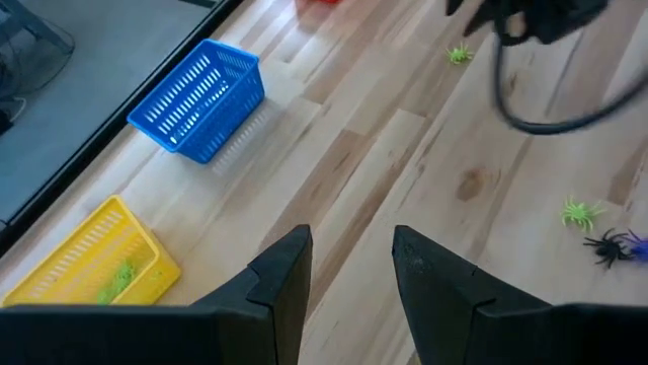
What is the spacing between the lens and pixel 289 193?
0.362m

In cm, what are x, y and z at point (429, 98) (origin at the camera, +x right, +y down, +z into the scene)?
(11.7, -9.7, 37.0)

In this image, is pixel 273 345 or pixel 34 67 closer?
pixel 273 345

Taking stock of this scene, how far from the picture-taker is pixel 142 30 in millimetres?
2415

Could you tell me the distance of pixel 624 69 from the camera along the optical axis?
1.061 ft

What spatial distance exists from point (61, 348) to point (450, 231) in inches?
11.71

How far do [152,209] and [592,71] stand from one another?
515mm

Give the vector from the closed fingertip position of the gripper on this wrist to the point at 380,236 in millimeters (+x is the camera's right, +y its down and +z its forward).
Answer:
(41, 30, 202)

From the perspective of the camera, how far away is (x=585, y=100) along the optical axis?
0.319 meters

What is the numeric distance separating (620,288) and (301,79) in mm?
389

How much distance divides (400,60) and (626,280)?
0.311 meters

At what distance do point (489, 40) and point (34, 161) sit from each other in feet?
8.477

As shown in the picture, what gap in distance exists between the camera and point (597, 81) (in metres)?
0.324

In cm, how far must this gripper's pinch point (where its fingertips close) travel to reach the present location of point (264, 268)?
4.4

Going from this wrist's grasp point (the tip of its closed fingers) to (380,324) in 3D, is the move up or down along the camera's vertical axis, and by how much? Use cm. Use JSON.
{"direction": "down", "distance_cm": 9.9}

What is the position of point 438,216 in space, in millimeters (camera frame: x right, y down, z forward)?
(105, 29, 305)

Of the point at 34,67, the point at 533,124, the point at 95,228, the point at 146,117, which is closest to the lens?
the point at 533,124

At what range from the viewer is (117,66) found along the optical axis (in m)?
2.270

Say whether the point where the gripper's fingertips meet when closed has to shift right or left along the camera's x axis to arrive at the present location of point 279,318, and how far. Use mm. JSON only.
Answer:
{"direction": "left", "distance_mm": 19}

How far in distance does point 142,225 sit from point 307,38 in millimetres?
336

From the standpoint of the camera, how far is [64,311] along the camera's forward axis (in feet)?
0.113

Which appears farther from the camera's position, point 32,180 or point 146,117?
point 32,180

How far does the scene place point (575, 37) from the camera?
356mm

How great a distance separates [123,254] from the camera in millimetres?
374

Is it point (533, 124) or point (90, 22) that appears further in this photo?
point (90, 22)

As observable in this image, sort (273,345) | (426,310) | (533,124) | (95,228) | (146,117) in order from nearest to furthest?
1. (273,345)
2. (426,310)
3. (533,124)
4. (95,228)
5. (146,117)

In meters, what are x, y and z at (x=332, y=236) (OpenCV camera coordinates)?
(0.006, 0.051, 0.324)
